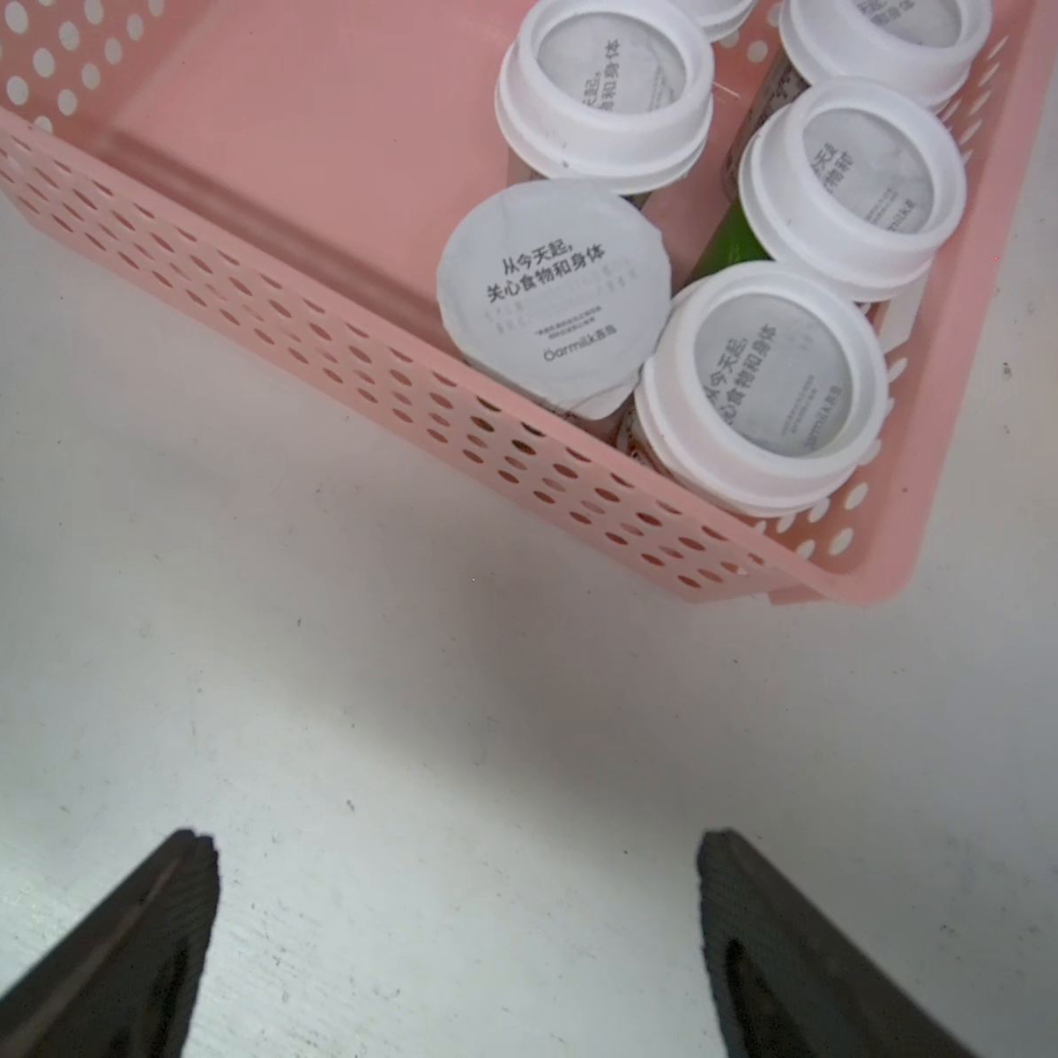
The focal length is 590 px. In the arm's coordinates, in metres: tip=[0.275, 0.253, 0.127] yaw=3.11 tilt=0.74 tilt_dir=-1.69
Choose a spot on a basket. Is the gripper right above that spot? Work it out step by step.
Basket: pixel (259, 152)
Where the gripper would land: (417, 778)
Gap right in the image ≈ -0.077 m
Gap up in the image ≈ 0.246 m
Image right, in the arm's axes = (cos(yaw), sin(yaw)) = (cos(3.11), sin(3.11)) = (-1.000, 0.032)
Image up, in the arm's axes = (-sin(yaw), cos(yaw)) = (-0.032, -1.000)
Move = gap right × image right + gap up × image up = -0.077 × (-1.000, 0.032) + 0.246 × (-0.032, -1.000) = (0.069, -0.248) m
Target = tip + move = (0.275, 0.253) + (0.069, -0.248) = (0.344, 0.005) m
Length of the move = √(0.069² + (-0.248)²) = 0.257 m
Lined up (within 0.02 m)? 0.257 ≥ 0.02, so no
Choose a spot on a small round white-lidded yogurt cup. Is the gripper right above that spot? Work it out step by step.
Small round white-lidded yogurt cup: pixel (759, 398)
Where the gripper would land: (417, 778)
Gap right in the image ≈ 0.096 m
Gap up in the image ≈ 0.106 m
Image right, in the arm's axes = (cos(yaw), sin(yaw)) = (cos(3.11), sin(3.11)) = (-1.000, 0.032)
Image up, in the arm's axes = (-sin(yaw), cos(yaw)) = (-0.032, -1.000)
Move = gap right × image right + gap up × image up = 0.096 × (-1.000, 0.032) + 0.106 × (-0.032, -1.000) = (-0.099, -0.103) m
Target = tip + move = (0.275, 0.253) + (-0.099, -0.103) = (0.176, 0.150) m
Length of the move = √((-0.099)² + (-0.103)²) = 0.143 m
Lined up (within 0.02 m)? 0.143 ≥ 0.02, so no
